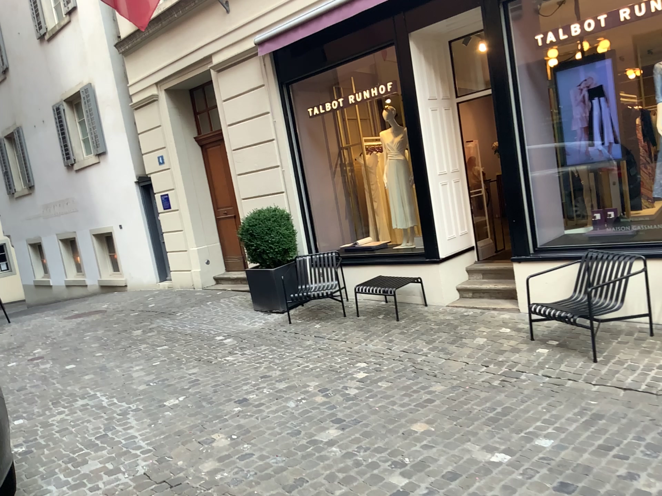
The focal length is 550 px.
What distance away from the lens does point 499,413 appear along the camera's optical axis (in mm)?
3668

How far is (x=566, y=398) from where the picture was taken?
3.83 m

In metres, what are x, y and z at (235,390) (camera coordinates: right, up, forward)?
(-0.76, -1.21, 4.66)

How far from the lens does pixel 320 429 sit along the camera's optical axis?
369 centimetres

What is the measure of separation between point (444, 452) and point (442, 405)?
0.70 meters

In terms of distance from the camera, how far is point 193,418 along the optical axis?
13.5 ft

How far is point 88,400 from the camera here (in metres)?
4.79

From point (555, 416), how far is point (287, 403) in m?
1.91

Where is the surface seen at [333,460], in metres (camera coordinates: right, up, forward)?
(0.05, -1.25, 3.23)

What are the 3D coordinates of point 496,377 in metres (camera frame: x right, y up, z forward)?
(1.35, -1.02, 4.34)

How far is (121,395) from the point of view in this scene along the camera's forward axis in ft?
15.9

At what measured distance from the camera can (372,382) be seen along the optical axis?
14.8 feet

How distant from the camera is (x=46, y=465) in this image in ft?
11.5

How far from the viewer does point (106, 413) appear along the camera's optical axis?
4.40m
